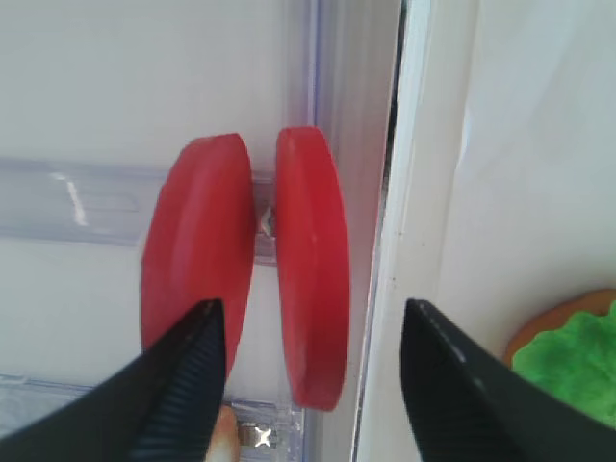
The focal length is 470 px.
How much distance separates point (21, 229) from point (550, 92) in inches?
8.26

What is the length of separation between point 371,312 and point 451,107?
3.45 inches

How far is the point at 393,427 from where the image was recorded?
22.1 centimetres

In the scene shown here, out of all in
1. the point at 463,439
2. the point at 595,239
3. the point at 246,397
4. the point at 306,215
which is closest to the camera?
the point at 463,439

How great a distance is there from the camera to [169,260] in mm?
102

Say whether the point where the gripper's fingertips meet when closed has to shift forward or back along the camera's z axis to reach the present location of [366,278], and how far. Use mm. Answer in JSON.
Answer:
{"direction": "forward", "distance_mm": 69}

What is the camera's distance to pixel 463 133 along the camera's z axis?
0.537 feet

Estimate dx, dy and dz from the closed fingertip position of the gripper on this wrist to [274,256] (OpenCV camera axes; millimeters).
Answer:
(-15, -9, 67)

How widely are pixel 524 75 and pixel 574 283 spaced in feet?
0.271

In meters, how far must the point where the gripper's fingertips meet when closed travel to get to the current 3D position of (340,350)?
0.019

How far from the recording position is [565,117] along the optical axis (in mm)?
158

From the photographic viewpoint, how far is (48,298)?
0.213 metres

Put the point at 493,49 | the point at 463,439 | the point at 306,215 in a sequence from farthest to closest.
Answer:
the point at 493,49 > the point at 306,215 > the point at 463,439

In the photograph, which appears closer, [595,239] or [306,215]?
[306,215]

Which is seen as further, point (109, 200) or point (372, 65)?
point (109, 200)

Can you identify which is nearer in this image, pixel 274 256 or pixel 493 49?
pixel 493 49

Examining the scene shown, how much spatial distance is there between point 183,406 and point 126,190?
0.394 ft

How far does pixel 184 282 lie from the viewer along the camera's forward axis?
10.3 cm

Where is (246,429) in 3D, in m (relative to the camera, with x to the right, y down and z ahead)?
(-0.030, 0.106, 0.229)

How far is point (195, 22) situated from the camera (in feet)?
0.523

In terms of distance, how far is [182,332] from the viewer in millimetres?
96

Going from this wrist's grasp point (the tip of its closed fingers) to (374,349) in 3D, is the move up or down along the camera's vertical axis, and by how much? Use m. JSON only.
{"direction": "down", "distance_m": 0.032}

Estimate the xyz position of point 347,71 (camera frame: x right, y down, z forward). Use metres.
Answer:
(0.013, -0.047, 0.160)

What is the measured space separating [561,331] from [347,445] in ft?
0.383

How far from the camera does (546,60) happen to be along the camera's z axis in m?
0.151

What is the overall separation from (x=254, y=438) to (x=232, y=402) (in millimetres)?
23

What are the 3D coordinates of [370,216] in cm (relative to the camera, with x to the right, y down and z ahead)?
(2.3, 0.2, 18.0)
